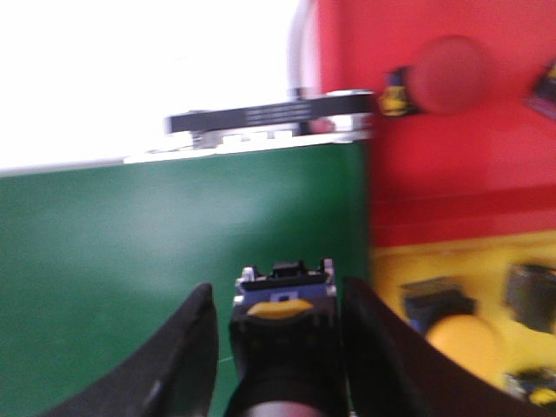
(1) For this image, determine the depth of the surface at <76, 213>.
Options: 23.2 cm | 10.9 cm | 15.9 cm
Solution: 23.2 cm
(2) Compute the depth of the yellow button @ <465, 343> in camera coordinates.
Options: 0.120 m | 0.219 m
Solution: 0.219 m
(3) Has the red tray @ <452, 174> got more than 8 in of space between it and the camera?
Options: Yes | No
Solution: Yes
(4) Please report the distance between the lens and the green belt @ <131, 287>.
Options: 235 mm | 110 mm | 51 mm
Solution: 235 mm
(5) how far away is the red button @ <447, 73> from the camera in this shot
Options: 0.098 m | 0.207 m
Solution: 0.207 m
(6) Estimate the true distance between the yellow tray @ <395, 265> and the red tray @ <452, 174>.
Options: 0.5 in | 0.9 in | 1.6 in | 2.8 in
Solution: 2.8 in
